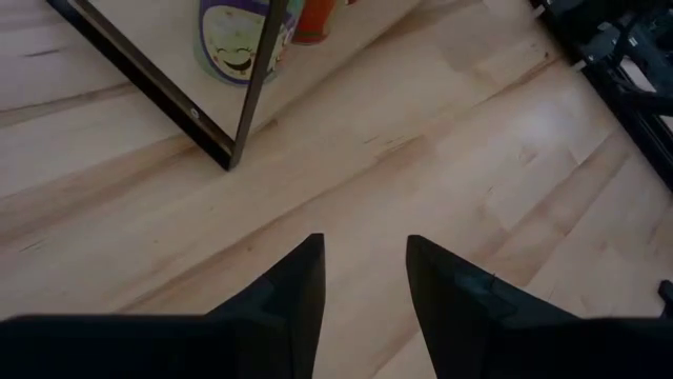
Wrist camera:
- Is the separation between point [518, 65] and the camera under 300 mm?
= No.
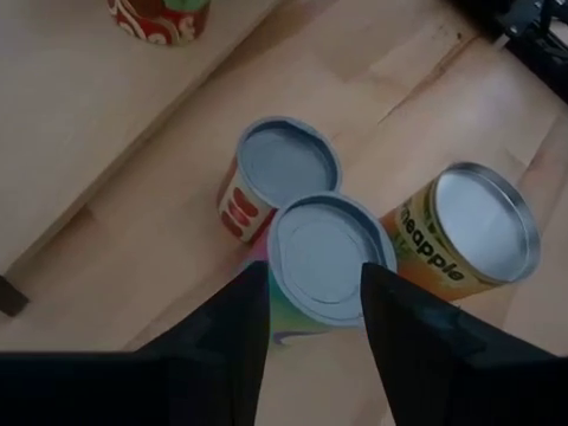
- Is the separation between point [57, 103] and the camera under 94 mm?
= No.
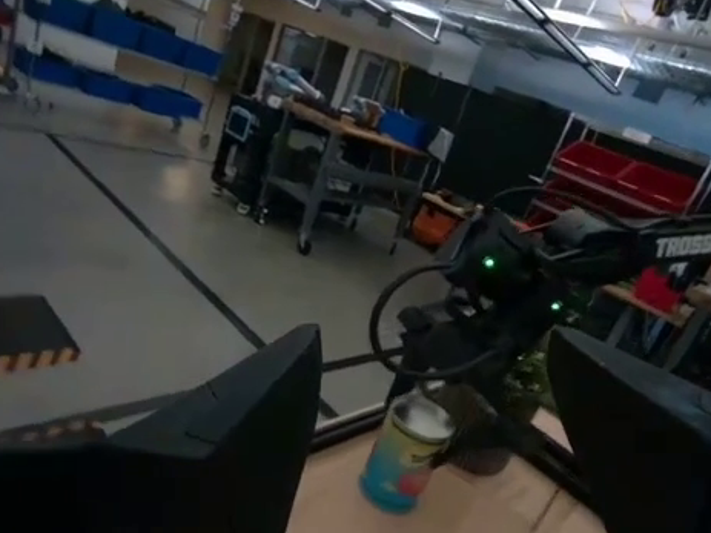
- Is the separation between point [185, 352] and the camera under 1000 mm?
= No.
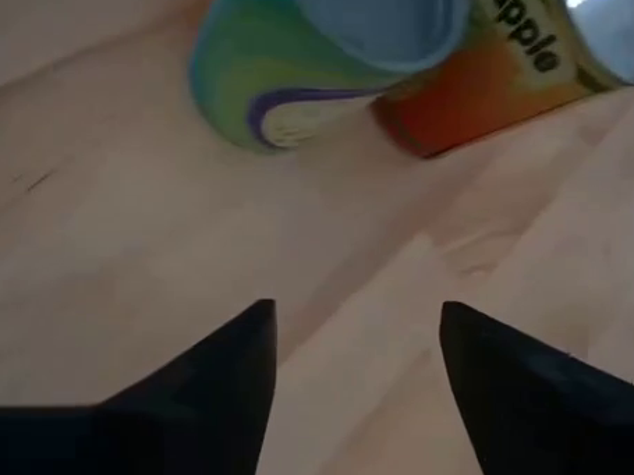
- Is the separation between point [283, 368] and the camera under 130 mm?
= No.
